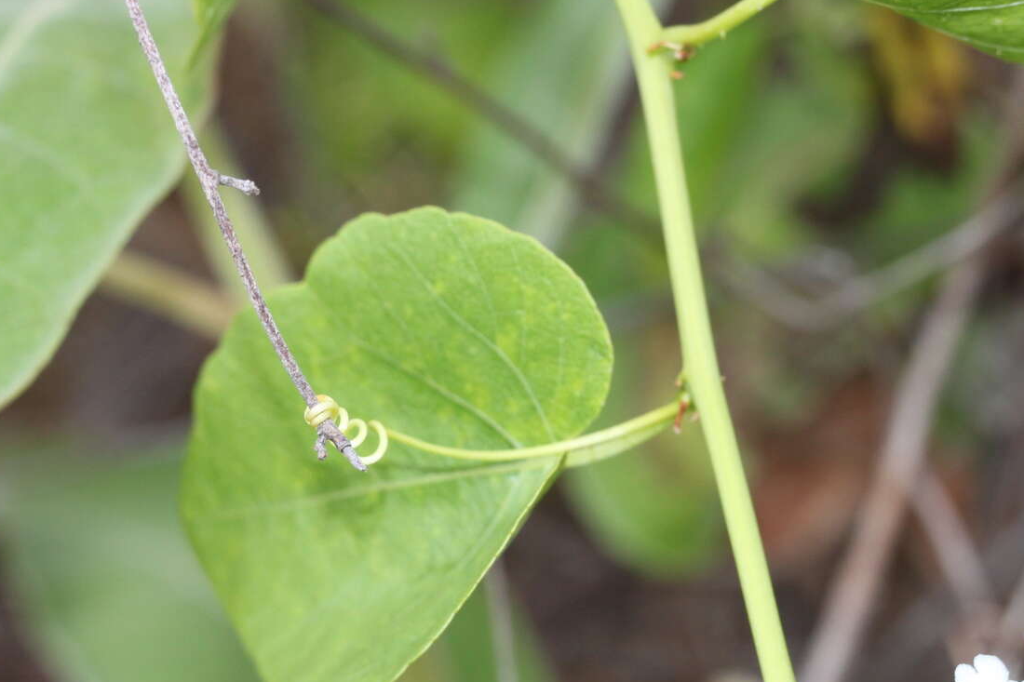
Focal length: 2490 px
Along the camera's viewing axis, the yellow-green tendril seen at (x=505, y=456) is 21.1 centimetres out.
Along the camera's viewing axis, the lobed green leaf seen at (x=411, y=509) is 21.8 centimetres out.
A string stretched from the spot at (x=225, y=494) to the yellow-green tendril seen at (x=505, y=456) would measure 3.4 centimetres.
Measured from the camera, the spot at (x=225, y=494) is 23.2 centimetres away.
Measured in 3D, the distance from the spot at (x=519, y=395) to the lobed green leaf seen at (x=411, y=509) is 1.6 centimetres.
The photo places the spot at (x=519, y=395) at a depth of 21.2 centimetres.
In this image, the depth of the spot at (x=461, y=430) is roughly 21.6 centimetres.
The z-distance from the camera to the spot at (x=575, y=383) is 20.9 centimetres.
